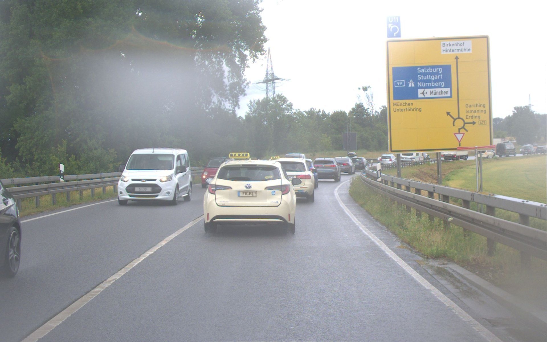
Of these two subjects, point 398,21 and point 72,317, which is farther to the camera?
point 398,21

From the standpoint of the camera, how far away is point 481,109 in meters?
38.2

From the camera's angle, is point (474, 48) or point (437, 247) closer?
point (437, 247)

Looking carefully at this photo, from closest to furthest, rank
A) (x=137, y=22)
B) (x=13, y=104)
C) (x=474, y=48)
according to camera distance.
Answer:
(x=474, y=48) < (x=137, y=22) < (x=13, y=104)

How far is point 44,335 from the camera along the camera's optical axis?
324 inches

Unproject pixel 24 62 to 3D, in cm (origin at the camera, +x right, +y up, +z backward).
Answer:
(-1824, 768, -7209)

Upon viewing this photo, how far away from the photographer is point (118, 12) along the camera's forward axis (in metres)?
67.4

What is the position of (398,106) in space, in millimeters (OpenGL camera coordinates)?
(4987, 2394, -38486)

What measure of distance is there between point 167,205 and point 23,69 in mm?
47264

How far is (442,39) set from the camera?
125 ft

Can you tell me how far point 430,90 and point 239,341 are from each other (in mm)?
31376

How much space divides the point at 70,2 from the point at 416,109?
145 feet

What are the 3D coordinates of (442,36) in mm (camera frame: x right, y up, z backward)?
(6684, 5106, -38250)

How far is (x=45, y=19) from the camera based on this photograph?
7340cm

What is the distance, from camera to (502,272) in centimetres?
1268

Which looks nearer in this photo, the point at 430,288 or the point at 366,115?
the point at 430,288

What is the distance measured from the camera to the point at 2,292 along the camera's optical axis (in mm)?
10849

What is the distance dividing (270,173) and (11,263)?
23.1ft

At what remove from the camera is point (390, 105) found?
1516 inches

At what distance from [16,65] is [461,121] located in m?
43.0

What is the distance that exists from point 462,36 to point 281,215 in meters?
22.5

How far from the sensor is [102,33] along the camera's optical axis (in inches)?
2706

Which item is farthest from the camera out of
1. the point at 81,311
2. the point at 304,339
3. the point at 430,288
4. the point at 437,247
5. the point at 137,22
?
the point at 137,22
